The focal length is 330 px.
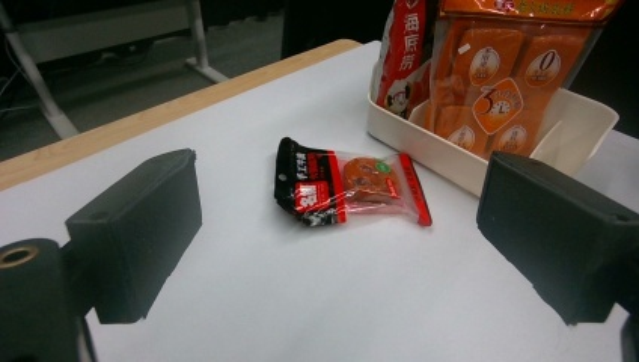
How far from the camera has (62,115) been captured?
4.689ft

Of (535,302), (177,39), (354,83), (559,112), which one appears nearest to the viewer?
(535,302)

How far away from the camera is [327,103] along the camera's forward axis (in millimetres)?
479

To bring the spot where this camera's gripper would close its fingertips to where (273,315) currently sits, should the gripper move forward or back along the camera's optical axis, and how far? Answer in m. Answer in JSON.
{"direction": "forward", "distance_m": 0.137}

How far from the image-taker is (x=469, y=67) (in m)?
0.31

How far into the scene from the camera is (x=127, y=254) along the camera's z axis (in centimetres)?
5.9

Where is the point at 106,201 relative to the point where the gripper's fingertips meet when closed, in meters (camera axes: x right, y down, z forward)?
(-0.045, 0.008, -0.046)

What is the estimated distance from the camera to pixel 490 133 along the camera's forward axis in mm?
358

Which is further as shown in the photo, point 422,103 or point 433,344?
point 422,103

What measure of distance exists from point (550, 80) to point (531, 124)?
0.05 meters

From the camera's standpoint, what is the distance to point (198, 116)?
0.42 meters

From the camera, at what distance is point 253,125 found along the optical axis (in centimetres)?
42.0

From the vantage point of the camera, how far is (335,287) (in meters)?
0.27

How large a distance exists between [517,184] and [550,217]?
1.1 cm

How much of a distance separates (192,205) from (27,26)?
174.7 centimetres

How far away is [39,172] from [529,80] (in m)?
0.52

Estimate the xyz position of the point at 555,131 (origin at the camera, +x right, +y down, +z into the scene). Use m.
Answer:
(0.268, -0.056, 0.368)

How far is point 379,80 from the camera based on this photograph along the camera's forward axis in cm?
37.5

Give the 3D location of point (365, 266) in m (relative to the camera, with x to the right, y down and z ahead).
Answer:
(0.040, 0.073, 0.284)

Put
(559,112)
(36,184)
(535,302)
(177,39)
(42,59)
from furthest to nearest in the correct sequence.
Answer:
1. (177,39)
2. (42,59)
3. (559,112)
4. (36,184)
5. (535,302)

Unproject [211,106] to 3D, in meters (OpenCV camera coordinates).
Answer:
(-0.146, -0.102, 0.444)

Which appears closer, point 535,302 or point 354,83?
point 535,302

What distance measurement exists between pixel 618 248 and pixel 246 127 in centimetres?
39.5

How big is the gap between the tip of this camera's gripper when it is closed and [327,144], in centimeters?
30.1

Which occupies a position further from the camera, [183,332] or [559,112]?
[559,112]

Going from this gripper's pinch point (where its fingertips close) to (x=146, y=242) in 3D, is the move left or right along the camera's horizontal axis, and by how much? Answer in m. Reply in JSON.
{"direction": "left", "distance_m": 0.039}
